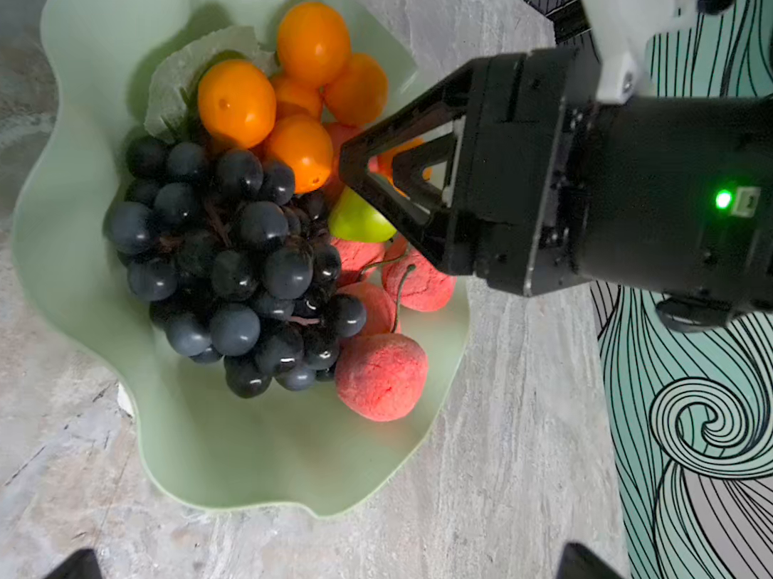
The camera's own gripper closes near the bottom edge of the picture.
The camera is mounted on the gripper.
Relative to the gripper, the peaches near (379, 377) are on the right.
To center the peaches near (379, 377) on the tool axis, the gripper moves 2.2 cm right and 3.3 cm down.
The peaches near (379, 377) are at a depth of 20.3 cm.
